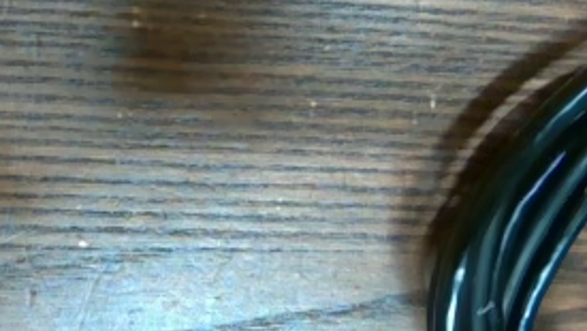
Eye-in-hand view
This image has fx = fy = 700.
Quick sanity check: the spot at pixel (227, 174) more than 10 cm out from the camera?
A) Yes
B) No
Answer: A
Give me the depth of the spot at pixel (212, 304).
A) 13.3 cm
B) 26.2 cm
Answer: A
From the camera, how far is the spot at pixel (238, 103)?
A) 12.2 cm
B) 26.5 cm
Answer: A
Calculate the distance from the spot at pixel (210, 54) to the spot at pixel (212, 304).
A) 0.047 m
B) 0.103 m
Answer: A
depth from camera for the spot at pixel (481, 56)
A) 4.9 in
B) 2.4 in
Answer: A
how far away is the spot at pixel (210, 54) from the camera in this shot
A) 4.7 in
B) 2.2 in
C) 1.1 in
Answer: A
